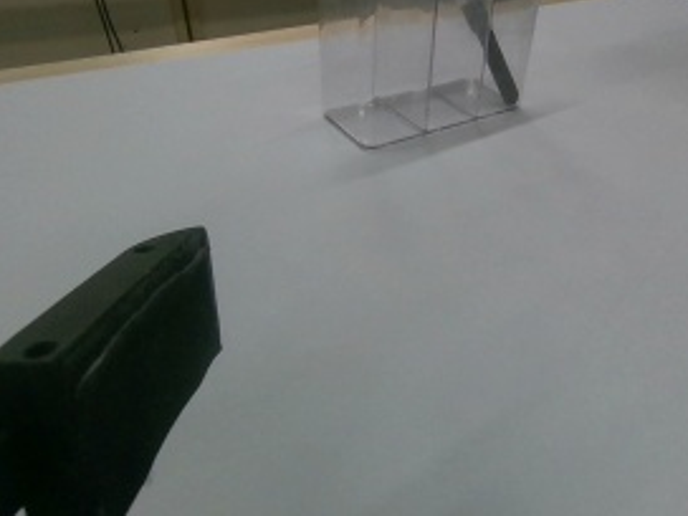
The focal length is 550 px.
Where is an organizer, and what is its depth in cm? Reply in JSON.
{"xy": [426, 11], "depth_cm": 29.2}
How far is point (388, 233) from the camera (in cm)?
26.2
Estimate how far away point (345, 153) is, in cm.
32.0
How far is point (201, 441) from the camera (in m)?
0.17
